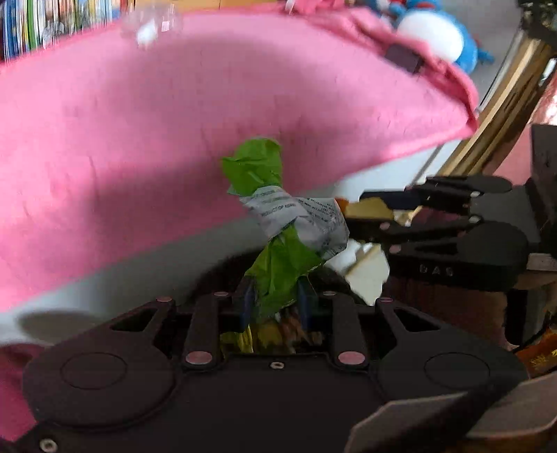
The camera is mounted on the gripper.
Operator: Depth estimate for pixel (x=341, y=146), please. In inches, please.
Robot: 9.2 inches
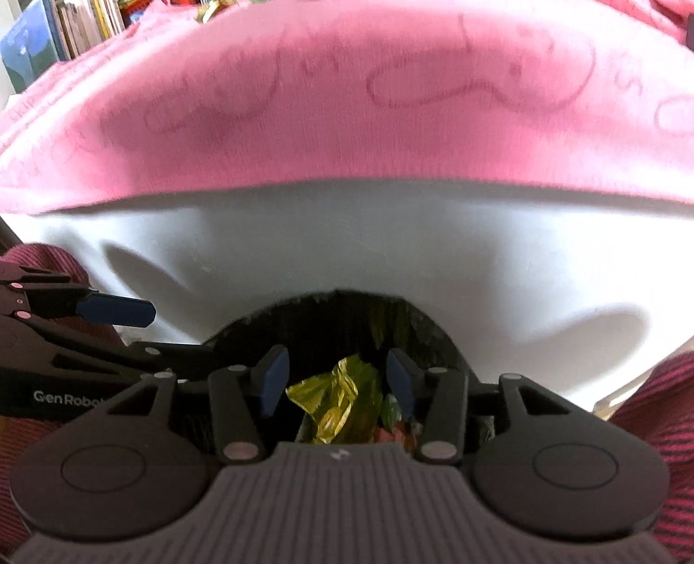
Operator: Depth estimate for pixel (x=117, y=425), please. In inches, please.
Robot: 2.2 inches
